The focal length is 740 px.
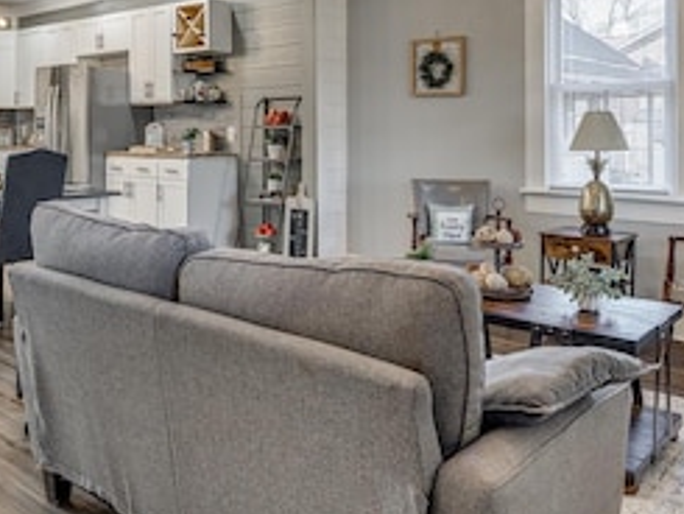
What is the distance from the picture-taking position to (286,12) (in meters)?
5.98

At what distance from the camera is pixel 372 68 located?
18.3 ft

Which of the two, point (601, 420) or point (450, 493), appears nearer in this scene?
point (450, 493)

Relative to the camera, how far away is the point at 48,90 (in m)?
7.03

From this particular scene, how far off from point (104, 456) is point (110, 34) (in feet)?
19.3

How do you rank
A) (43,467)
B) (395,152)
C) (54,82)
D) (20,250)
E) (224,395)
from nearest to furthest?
(224,395)
(43,467)
(20,250)
(395,152)
(54,82)

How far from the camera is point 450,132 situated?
207 inches

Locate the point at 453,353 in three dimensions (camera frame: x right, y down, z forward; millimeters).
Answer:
(205, 174, 1555)

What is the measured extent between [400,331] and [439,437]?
215 millimetres

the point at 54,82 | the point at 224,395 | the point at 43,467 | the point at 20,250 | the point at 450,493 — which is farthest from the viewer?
the point at 54,82

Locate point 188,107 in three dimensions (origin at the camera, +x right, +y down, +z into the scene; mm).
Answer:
(-1522, -1469, 6920)

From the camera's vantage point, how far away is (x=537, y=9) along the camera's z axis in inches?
187

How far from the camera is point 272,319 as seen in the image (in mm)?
1750

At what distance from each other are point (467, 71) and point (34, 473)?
375 centimetres

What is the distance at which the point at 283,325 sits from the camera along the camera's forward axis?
1733 mm

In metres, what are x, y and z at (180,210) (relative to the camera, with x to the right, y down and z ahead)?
(-1.43, -0.42, 6.27)

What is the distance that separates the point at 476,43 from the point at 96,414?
12.5 feet

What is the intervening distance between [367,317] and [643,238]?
3493 millimetres

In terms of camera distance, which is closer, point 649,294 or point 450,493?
point 450,493

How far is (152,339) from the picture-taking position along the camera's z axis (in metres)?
1.91

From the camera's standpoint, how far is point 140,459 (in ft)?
6.86

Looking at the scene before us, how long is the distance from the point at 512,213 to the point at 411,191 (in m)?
0.72

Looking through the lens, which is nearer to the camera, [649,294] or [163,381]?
[163,381]
